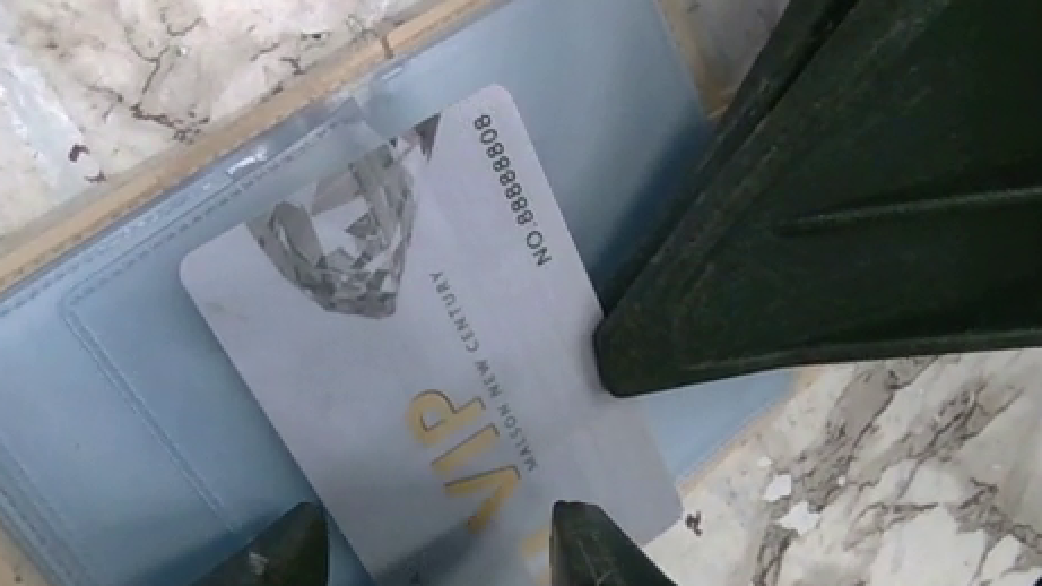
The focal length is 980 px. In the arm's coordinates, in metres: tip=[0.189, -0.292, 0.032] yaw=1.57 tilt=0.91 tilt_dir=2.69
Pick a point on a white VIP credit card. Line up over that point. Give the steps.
White VIP credit card: at (394, 299)
Going straight down, the gripper lands at: (404, 510)
Offset right in the picture ≈ -0.004 m
Offset up in the picture ≈ 0.033 m
Picture right, in the arm's axes = (cos(yaw), sin(yaw)) = (cos(1.57), sin(1.57)) = (0.001, 1.000)
Picture up, in the arm's axes = (-sin(yaw), cos(yaw)) = (-1.000, 0.001)
Move = offset right * picture right + offset up * picture up = -0.004 * (0.001, 1.000) + 0.033 * (-1.000, 0.001) = (-0.033, -0.004) m
Target = tip + move = (0.189, -0.292) + (-0.033, -0.004) = (0.156, -0.296) m
Length of the move = sqrt((-0.033)^2 + (-0.004)^2) = 0.033 m
Lined up to begin with (within 0.02 m)? 0.033 >= 0.02, so no
